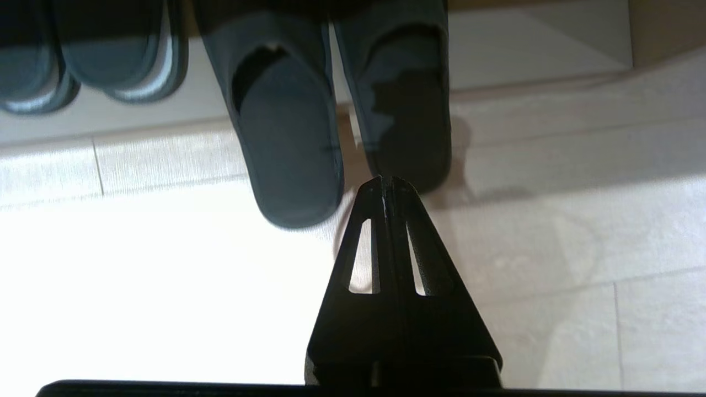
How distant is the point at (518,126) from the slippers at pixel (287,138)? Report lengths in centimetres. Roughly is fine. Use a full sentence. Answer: Taking depth into account, the slippers at pixel (287,138) and the point at (518,126) are 29 centimetres apart.
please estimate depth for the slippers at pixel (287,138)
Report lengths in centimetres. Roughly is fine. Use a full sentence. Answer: The slippers at pixel (287,138) lies at roughly 33 centimetres from the camera.
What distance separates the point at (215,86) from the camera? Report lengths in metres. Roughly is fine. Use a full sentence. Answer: Seen from the camera, the point at (215,86) lies at a depth of 0.34 metres.
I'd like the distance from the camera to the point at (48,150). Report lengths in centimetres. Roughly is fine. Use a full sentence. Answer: The distance from the camera to the point at (48,150) is 40 centimetres.
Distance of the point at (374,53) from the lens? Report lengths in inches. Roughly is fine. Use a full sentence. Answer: The point at (374,53) sits 13 inches from the camera.
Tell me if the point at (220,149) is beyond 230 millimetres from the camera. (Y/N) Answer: Y.
